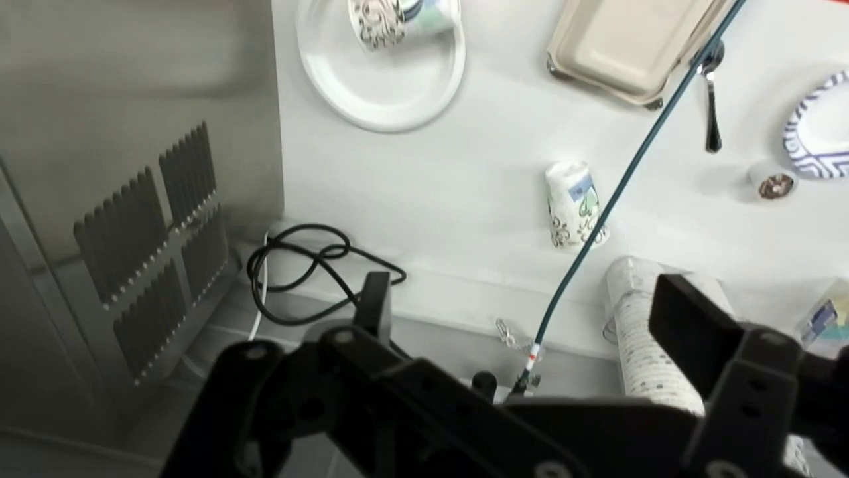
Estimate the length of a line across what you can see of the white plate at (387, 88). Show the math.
True span ≈ 21.6 cm
Opposite edges: (300, 52), (457, 87)
Span in the image = √((457 − 300)² + (87 − 52)²) = 161 px
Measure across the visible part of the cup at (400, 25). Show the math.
True span ≈ 13.4 cm
Opposite edges: (351, 25), (457, 25)
Span in the image = 457 − 351 = 106 px
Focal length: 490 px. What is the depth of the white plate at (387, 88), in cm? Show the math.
Distance from the camera = focal length × true span ÷ span in the image = 490 × 21.6 ÷ 161 = 65.7 cm
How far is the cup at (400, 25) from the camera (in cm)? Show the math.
Distance from the camera = focal length × true span ÷ span in the image = 490 × 13.4 ÷ 106 = 61.9 cm
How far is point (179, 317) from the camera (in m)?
0.573
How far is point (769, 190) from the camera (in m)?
0.664
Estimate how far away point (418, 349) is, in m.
0.759
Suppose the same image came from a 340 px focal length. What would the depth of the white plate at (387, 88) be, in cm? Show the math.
Distance from the camera = focal length × true span ÷ span in the image = 340 × 21.6 ÷ 161 = 45.6 cm
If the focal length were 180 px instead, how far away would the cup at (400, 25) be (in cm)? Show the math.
Distance from the camera = focal length × true span ÷ span in the image = 180 × 13.4 ÷ 106 = 22.8 cm
